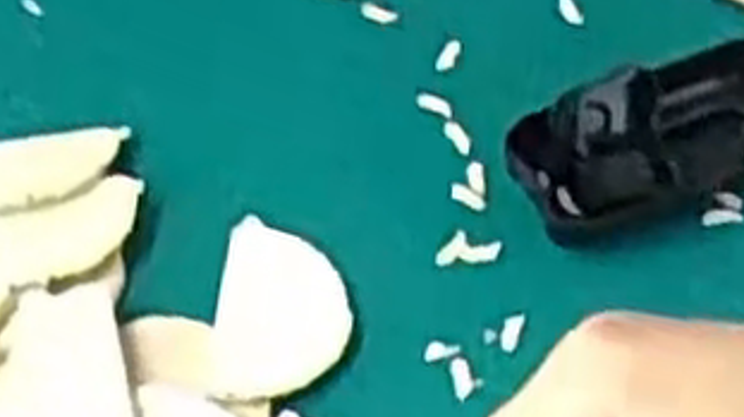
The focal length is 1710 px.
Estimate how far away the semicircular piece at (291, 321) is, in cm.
57.2
